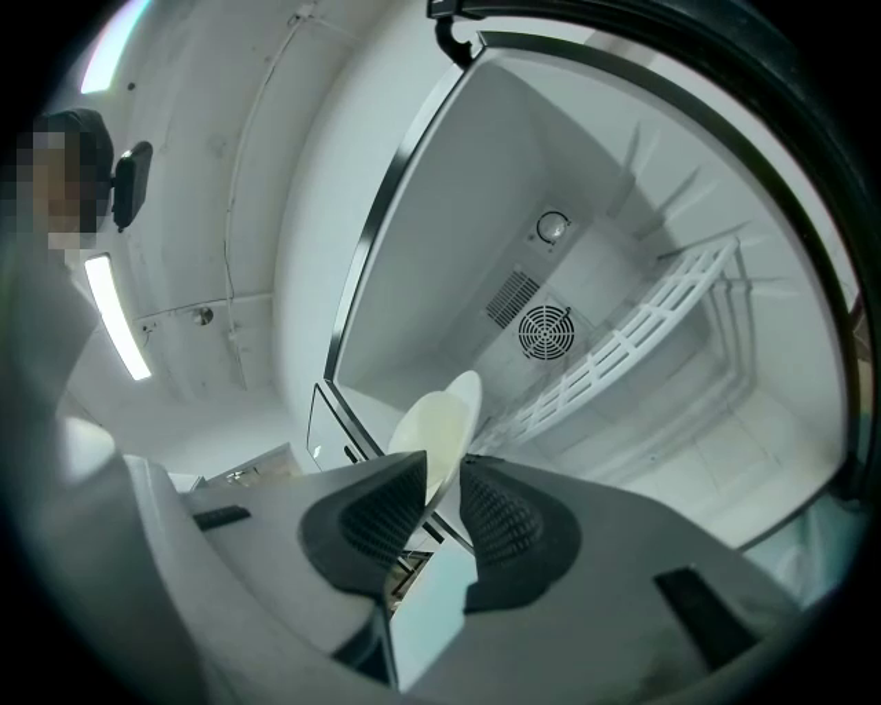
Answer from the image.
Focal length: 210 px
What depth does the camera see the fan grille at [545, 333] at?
29.0 cm.
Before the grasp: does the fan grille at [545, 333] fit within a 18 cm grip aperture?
Yep.
